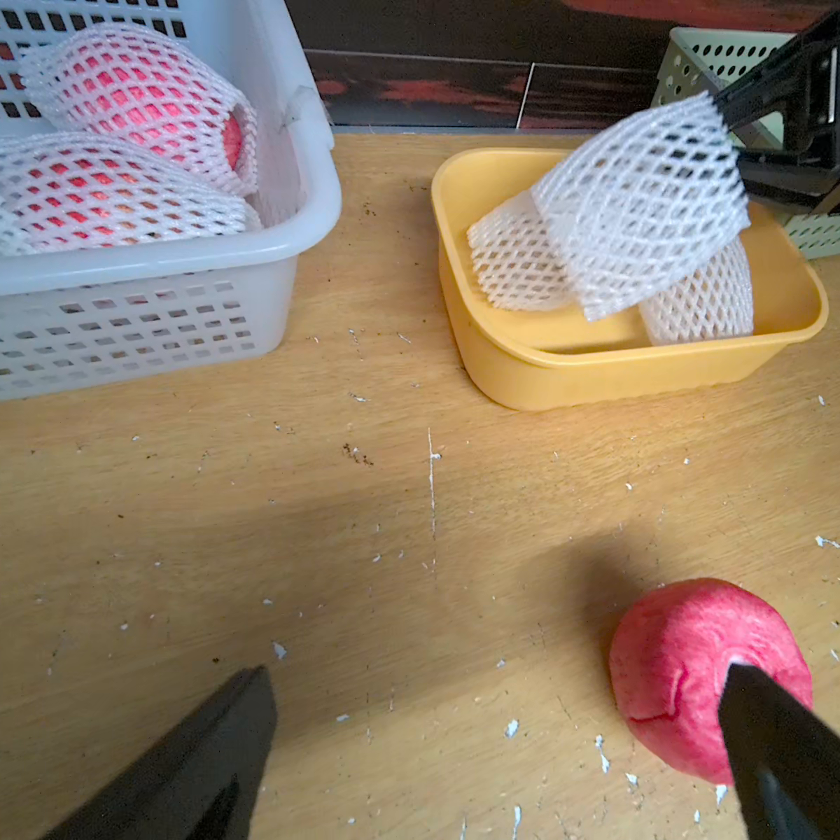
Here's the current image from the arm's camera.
Moving forward 6 cm along where it's aimed, does the hand stay short of the white basket at (105, 310)? Answer yes or no.
Yes.
Moving forward 20 cm along where it's aimed, does the hand stay short of the yellow tray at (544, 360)? Answer yes or no.
No.
how much left or right till im lined up with the yellow tray
In centimetres, please.
I'd say 2.8 cm right.
In the gripper's own frame, what's the up/down move from the current aim to the yellow tray (centimetres)?
About 1.0 cm up.
Is it an upward or downward move in the gripper's image to point at the white basket at (105, 310)?
Shift up, then it points at the white basket at (105, 310).
am i left of the white basket at (105, 310)
Answer yes or no.
No.
